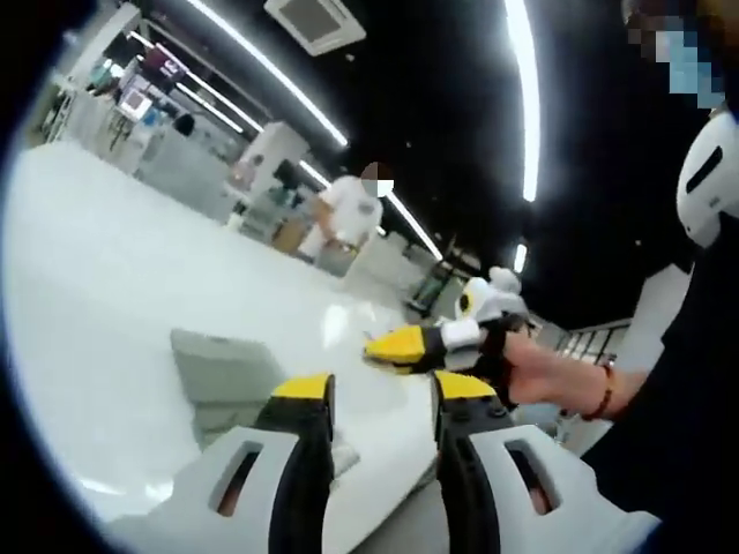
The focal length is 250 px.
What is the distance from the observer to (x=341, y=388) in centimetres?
44.5

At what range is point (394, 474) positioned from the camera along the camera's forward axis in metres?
0.268

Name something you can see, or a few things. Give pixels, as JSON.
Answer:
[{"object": "white table", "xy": [104, 300]}]

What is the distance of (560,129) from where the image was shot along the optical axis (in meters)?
1.476

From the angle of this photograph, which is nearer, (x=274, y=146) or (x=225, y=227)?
(x=225, y=227)

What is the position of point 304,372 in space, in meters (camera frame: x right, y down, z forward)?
(-0.144, 0.198, 0.423)

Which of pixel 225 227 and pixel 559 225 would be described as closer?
pixel 225 227

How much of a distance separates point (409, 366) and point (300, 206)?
167.18 inches

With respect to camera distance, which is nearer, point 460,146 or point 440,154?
point 460,146

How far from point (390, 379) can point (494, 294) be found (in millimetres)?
475

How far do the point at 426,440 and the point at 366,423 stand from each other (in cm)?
14.4

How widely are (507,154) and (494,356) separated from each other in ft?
9.454

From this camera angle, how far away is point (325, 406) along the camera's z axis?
0.079 meters

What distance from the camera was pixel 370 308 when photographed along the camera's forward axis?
1417mm

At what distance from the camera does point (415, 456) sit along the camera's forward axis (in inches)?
13.26

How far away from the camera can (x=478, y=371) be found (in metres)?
0.223

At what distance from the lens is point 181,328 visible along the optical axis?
0.924 feet

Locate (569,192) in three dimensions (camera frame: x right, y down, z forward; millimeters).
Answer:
(2142, -862, 2055)
